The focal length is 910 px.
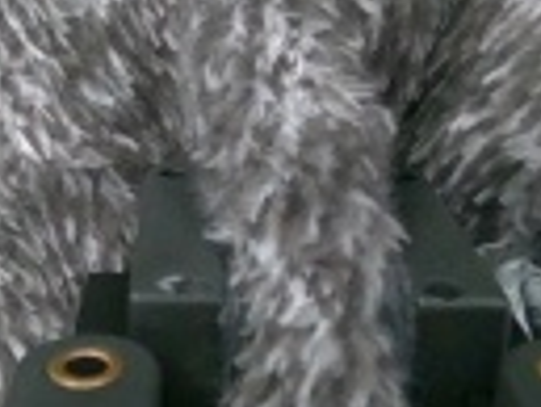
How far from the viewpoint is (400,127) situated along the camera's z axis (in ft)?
0.340

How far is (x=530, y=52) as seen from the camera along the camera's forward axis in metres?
0.096

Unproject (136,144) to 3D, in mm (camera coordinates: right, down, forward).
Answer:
(-15, -7, 102)

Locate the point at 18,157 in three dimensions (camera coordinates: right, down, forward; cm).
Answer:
(-2.9, -0.5, 10.1)

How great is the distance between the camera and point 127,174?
101 millimetres

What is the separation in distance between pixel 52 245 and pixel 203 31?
28 mm

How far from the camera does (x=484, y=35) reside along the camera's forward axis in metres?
0.099

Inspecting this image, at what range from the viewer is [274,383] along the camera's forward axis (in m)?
0.072

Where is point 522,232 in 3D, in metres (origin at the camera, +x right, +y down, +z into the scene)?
(0.026, 0.003, 0.098)

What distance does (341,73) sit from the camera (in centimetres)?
8.7

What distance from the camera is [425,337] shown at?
0.077 m

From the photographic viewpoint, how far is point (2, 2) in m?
0.115

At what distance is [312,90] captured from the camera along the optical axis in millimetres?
85
